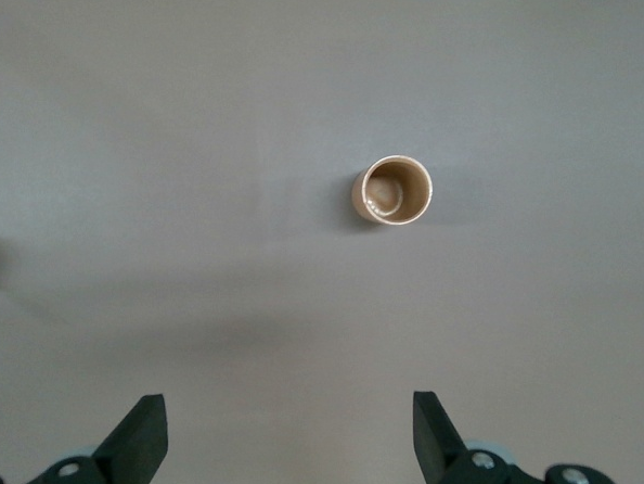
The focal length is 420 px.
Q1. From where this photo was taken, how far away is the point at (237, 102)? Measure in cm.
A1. Depth: 59.9 cm.

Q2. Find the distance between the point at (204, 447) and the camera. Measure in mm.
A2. Somewhere near 641 mm.

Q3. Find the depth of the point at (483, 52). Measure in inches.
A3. It's roughly 23.5 in from the lens.

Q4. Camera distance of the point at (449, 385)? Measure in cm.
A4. It's about 63.7 cm away.

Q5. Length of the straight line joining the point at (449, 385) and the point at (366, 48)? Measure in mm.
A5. My estimate is 512 mm.

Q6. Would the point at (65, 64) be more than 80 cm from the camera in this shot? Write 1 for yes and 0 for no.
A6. 0

